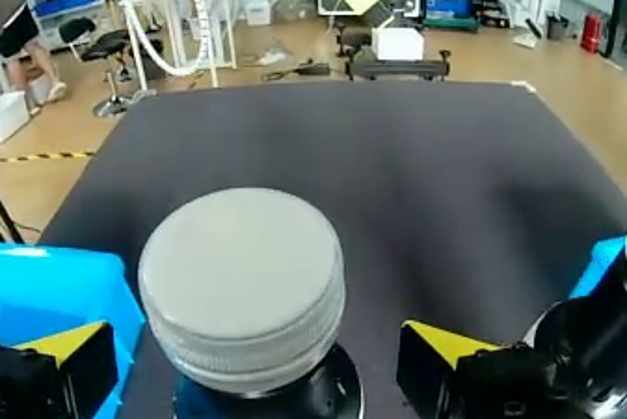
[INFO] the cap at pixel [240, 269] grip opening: 37 millimeters
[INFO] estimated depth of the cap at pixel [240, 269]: 71 millimeters
